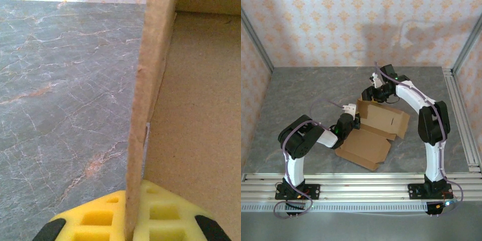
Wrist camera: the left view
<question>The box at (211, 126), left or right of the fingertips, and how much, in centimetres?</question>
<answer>For the box at (211, 126): 4.7 centimetres to the right.</answer>
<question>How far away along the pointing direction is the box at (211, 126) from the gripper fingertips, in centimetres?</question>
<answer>About 3.4 centimetres, forward only.</answer>
